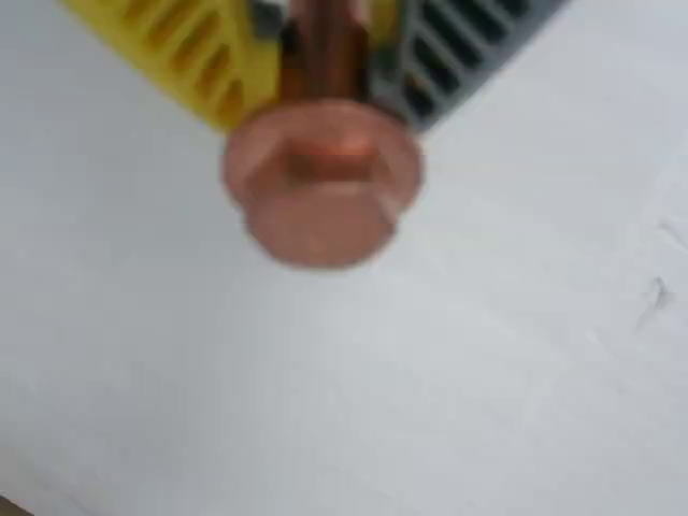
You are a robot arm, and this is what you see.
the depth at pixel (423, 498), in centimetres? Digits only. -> 21.0
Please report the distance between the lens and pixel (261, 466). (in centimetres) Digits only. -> 20.9
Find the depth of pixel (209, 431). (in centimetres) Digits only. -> 21.1
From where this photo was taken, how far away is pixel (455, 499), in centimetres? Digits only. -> 21.2
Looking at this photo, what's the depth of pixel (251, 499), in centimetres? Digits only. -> 20.3
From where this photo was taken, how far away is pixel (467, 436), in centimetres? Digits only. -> 22.2
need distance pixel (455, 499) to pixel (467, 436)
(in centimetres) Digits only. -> 2.6
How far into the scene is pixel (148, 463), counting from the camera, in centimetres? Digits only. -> 20.4
